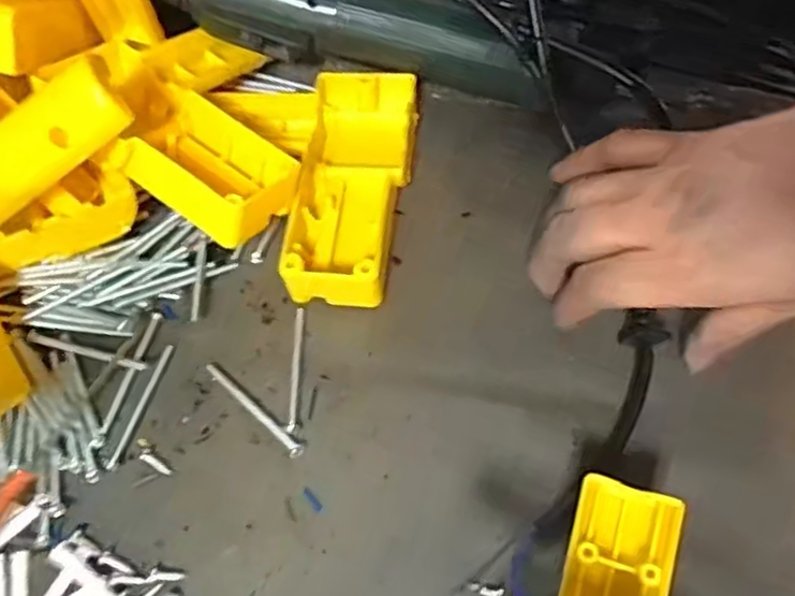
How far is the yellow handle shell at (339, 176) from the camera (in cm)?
33.5
